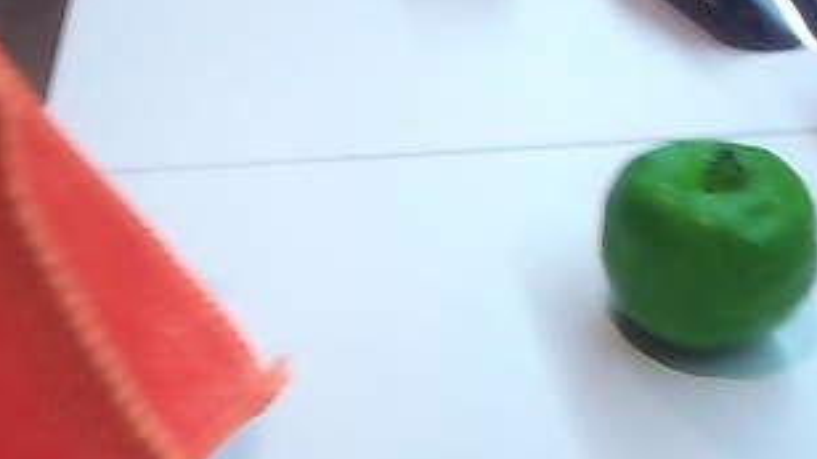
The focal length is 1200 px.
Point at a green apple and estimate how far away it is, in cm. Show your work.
Position in the image: (709, 242)
Opposite edges: (710, 141), (710, 348)
Size in the image = 348 - 141 = 207 px
True size ~ 7.9 cm
Distance = focal length * true size / size in the image = 1200 * 7.9 / 207 = 45.8 cm
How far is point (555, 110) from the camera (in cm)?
62.9
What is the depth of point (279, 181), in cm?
59.5
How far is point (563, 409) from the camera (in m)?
0.46
